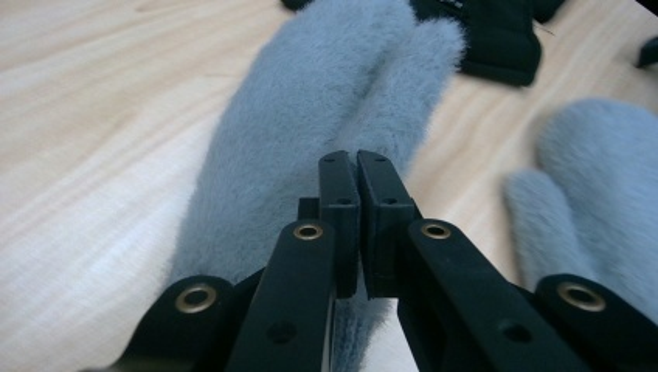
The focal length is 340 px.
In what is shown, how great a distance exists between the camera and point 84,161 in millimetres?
158

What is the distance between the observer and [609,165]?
6.86 inches

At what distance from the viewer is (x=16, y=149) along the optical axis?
0.507 feet

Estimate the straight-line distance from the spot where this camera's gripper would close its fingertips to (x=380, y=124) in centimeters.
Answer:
4.5

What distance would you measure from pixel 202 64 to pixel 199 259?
0.12 metres

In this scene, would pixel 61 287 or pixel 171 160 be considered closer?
pixel 61 287

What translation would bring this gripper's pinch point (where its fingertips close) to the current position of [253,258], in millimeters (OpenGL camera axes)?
(-40, -27, -22)

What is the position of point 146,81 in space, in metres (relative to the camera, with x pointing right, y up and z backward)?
(-0.099, 0.057, -0.182)

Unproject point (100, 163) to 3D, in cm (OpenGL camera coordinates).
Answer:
(-10.9, 1.1, -15.9)

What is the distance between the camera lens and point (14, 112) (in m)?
0.16

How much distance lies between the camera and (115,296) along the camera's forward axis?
0.14 metres

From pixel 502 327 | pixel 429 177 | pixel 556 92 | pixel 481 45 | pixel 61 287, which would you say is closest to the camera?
pixel 502 327

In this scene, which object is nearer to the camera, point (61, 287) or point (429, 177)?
point (61, 287)

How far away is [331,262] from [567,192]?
6.55 inches

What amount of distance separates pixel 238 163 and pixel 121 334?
8.4 cm

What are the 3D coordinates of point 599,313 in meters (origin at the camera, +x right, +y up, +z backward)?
(0.044, -0.021, -0.055)

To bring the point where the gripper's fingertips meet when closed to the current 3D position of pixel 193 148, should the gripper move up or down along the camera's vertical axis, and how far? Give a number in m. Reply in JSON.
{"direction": "up", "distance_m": 0.022}

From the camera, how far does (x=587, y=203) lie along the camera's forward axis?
6.62 inches

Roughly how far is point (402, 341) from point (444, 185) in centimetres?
8.7

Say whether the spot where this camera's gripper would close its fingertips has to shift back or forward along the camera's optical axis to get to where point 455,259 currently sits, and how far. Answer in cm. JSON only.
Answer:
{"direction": "back", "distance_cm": 4.6}

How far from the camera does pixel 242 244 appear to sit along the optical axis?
137mm

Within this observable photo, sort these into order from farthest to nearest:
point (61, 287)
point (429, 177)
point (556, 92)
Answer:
point (556, 92) > point (429, 177) > point (61, 287)

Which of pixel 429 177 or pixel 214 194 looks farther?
pixel 429 177

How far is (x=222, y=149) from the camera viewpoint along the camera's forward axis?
163mm

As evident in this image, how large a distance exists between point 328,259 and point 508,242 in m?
0.15

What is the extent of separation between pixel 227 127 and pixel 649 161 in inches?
8.64

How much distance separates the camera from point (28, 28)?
181 millimetres
